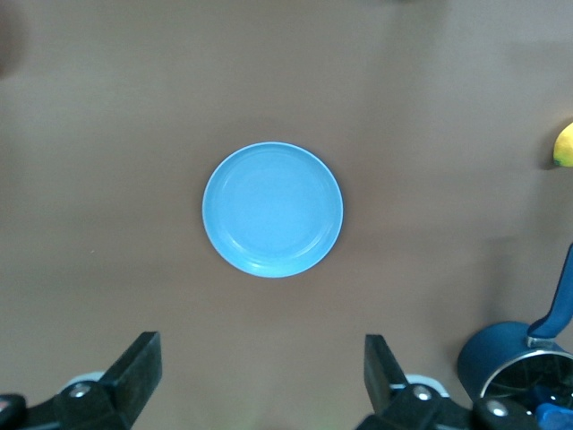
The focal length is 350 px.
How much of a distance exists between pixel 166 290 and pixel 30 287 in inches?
8.58

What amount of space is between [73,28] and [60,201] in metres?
0.239

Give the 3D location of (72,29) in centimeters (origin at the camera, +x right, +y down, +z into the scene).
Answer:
(-28.3, -24.4, 44.7)

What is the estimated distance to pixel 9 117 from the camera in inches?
18.84

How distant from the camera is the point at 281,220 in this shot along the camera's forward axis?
0.509m

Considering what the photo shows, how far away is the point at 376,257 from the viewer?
1.736 feet

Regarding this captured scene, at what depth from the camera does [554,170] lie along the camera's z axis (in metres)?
0.491

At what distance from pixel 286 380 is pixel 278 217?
0.962 ft

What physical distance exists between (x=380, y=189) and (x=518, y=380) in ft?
1.124

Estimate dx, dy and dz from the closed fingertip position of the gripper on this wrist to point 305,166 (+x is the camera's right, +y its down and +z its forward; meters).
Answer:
(0.034, -0.130, 0.320)

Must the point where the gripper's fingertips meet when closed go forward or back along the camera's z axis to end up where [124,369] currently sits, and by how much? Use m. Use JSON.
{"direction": "back", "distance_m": 0.046}

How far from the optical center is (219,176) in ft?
1.578

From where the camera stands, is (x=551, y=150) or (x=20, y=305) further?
(x=20, y=305)

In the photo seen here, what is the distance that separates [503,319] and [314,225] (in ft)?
1.149

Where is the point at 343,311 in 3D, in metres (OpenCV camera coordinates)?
(0.087, 0.152, 0.555)

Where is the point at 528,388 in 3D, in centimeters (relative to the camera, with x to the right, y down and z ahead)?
(35.2, 25.2, 50.4)

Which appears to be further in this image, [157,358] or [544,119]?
[544,119]

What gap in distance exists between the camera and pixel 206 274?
539 mm

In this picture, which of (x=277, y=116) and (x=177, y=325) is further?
(x=177, y=325)

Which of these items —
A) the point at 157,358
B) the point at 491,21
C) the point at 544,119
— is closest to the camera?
the point at 157,358

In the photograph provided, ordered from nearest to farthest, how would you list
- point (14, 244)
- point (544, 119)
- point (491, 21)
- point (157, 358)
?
point (157, 358)
point (491, 21)
point (544, 119)
point (14, 244)

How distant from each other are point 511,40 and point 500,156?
149 millimetres

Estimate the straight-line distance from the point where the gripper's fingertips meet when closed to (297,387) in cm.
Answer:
49.4

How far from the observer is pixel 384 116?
1.553 feet

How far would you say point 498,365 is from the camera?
0.487 meters

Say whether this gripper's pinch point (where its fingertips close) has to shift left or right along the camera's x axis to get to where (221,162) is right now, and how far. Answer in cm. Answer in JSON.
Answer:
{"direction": "left", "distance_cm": 8.0}

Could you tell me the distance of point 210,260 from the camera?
53.3 centimetres
